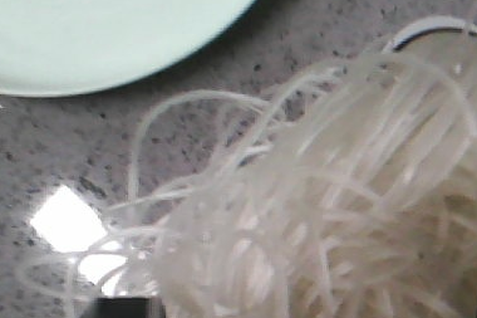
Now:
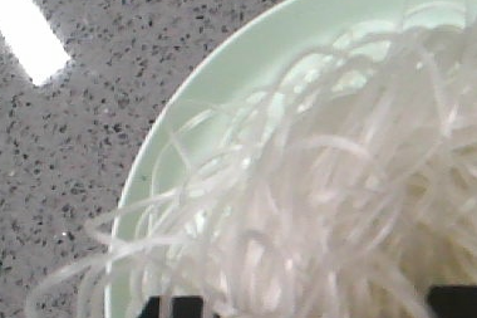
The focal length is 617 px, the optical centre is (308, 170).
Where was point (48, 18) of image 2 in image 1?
out of view
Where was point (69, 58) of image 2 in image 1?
out of view
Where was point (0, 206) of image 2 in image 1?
out of view
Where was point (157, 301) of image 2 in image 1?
on the gripper
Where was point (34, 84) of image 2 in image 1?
out of view
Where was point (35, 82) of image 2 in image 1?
out of view
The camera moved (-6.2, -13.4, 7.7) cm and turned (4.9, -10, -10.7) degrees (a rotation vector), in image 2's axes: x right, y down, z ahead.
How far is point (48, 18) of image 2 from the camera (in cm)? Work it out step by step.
Same point in image 1: out of view, so can't triangulate
Estimated depth ~ 23.6 cm
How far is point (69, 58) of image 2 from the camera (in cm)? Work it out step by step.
Same point in image 1: out of view, so can't triangulate
Estimated depth ~ 22.9 cm
